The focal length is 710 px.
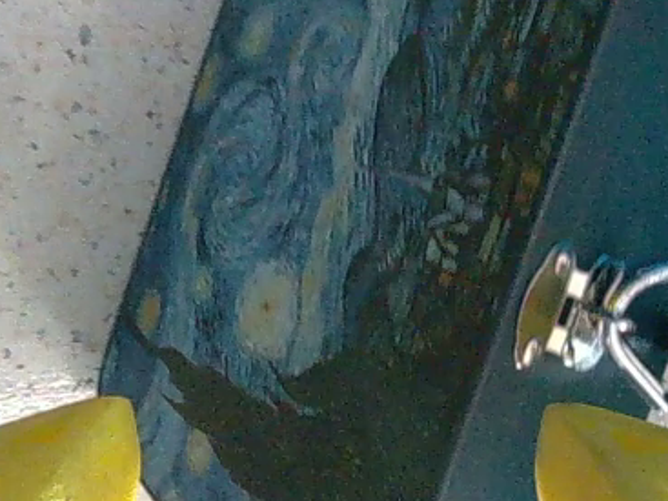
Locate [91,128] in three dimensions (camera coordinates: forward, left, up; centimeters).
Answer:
(19.9, 6.9, 3.5)

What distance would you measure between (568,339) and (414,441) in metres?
0.035

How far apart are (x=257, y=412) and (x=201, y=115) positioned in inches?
3.49

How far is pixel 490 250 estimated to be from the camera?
123mm

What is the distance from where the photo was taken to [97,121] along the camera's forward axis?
19.9 cm

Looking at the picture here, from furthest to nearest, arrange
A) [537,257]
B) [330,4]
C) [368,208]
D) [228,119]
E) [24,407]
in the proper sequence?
[24,407] > [228,119] > [330,4] > [368,208] > [537,257]

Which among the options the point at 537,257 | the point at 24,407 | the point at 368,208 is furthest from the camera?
the point at 24,407

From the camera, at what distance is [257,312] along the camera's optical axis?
0.169 metres

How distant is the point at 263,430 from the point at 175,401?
38 mm

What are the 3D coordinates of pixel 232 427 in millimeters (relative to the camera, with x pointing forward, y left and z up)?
(169, 24, -41)

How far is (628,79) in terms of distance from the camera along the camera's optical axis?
12.2cm

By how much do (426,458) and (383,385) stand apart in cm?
1.6

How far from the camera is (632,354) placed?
148 mm

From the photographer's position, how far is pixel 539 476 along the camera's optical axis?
0.316 ft

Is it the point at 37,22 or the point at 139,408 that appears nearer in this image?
the point at 37,22

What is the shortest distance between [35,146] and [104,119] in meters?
0.020

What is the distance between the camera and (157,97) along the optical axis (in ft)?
0.680

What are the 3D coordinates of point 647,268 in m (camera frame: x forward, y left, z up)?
(0.139, -0.061, -0.003)

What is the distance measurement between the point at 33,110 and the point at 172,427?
0.303ft

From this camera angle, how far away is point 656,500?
0.068 m

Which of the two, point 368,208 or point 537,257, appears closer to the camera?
point 537,257

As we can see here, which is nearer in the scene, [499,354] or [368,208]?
[499,354]

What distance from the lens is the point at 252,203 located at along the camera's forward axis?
177mm
